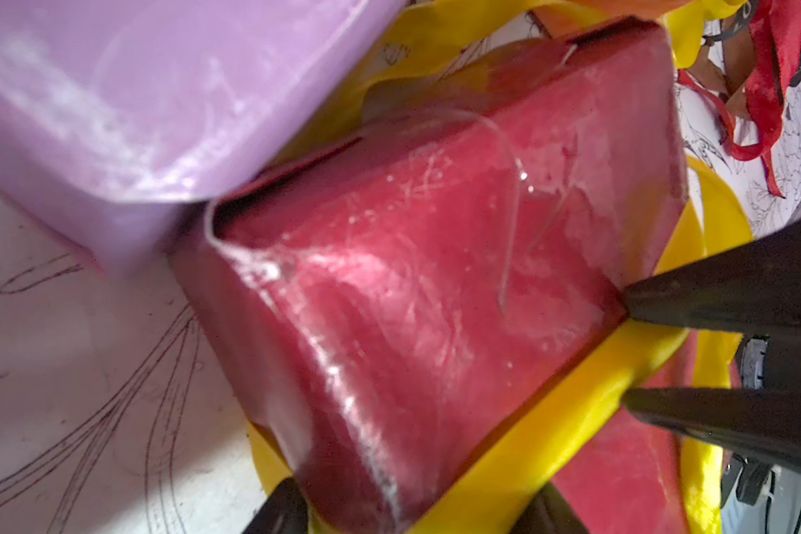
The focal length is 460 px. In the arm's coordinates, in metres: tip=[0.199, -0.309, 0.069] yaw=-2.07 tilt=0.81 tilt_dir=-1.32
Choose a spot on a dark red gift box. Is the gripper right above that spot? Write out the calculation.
Dark red gift box: at (423, 269)
Going straight down, the gripper lands at: (417, 505)
Offset right in the image ~ -0.011 m
Offset up in the image ~ 0.046 m
Image right, in the arm's axes = (cos(yaw), sin(yaw)) = (cos(-2.07), sin(-2.07)) = (-0.479, -0.878)
Image up, in the arm's axes = (-sin(yaw), cos(yaw)) = (0.878, -0.479)
Move = offset right * image right + offset up * image up = -0.011 * (-0.479, -0.878) + 0.046 * (0.878, -0.479) = (0.046, -0.012) m
New position = tip + move = (0.199, -0.309) + (0.046, -0.012) = (0.245, -0.321) m
Distance to move = sqrt(0.046**2 + (-0.012)**2) = 0.048 m
Lined up (within 0.02 m)? 0.048 >= 0.02, so no
